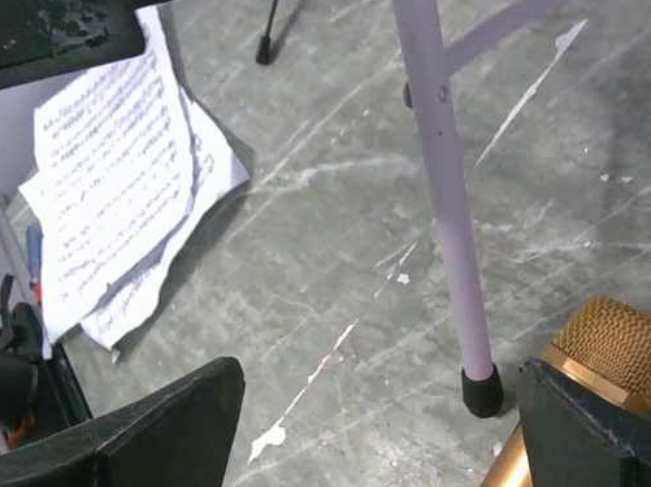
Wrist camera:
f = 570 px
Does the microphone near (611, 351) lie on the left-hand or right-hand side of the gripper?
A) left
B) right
B)
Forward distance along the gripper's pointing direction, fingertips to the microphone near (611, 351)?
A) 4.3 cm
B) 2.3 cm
A)
